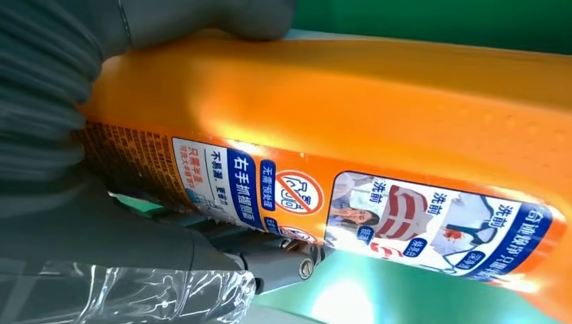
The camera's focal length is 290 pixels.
What's the depth to pixel (259, 170)?
A. 0.014 metres
B. 0.026 metres
C. 0.095 metres
D. 0.050 metres
C.
What's the 3D distance the bottle located at (370, 115) to pixel (318, 123) (metres)?
0.014 metres
Depth of the bottle located at (370, 115) from the viewer?
A. 0.079 metres
B. 0.052 metres
A.
Can you estimate how far pixel (337, 162) is from pixel (460, 181)?
A. 0.033 metres
B. 0.053 metres
C. 0.020 metres
D. 0.013 metres
A.
